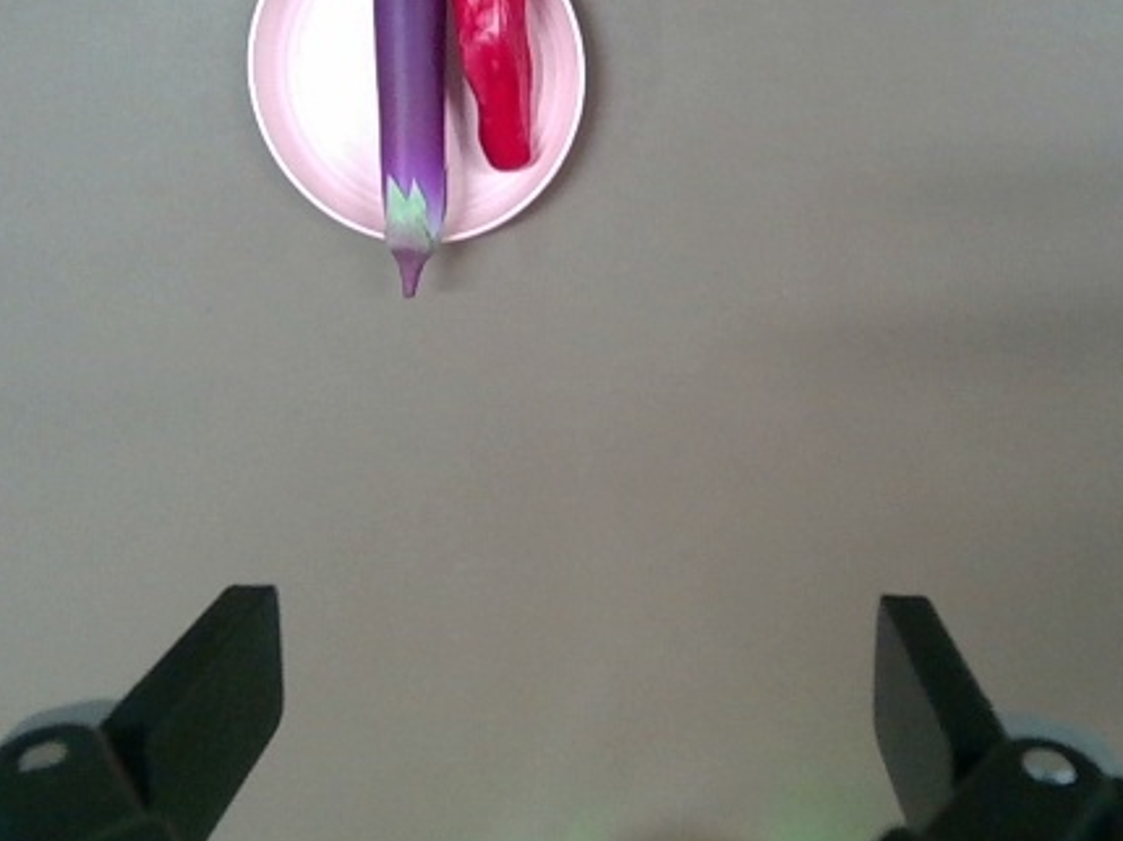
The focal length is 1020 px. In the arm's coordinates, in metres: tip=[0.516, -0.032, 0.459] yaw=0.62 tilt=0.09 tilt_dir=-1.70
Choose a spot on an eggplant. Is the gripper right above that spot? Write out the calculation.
Eggplant: pixel (406, 24)
Going straight down, the gripper lands at: (673, 257)
Gap right in the image: about -0.140 m
Gap up in the image: about 0.137 m
Image right, in the arm's axes = (cos(yaw), sin(yaw)) = (cos(0.62), sin(0.62)) = (0.814, 0.581)
Image up, in the arm's axes = (-sin(yaw), cos(yaw)) = (-0.581, 0.814)
Move = gap right * image right + gap up * image up = -0.140 * (0.814, 0.581) + 0.137 * (-0.581, 0.814) = (-0.194, 0.030) m
New position = tip + move = (0.516, -0.032) + (-0.194, 0.030) = (0.322, -0.002) m
Distance to move = sqrt((-0.194)^2 + 0.030^2) = 0.196 m
Lined up (within 0.02 m)? 0.196 >= 0.02, so no
